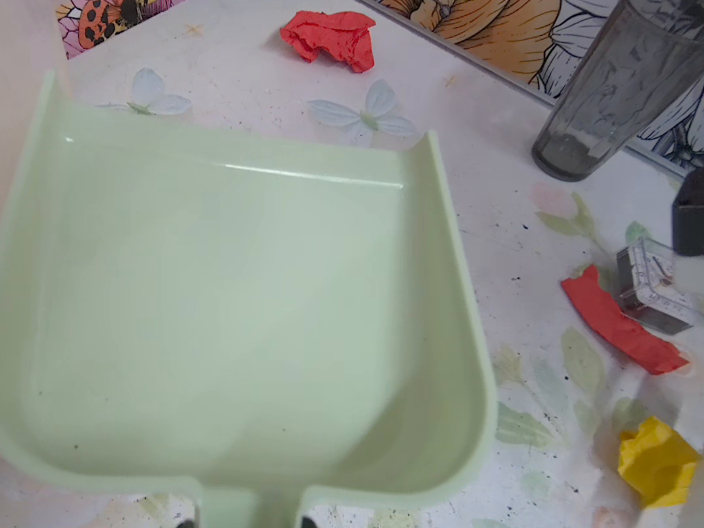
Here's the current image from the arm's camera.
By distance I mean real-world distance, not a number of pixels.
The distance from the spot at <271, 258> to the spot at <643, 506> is 33.0 centimetres.
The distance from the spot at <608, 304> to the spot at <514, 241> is 8.5 centimetres.
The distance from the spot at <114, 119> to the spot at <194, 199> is 3.9 centimetres.
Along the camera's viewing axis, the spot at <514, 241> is 44.6 centimetres out.
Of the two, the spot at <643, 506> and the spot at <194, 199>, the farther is the spot at <643, 506>.
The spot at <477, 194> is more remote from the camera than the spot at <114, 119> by 32.8 centimetres.
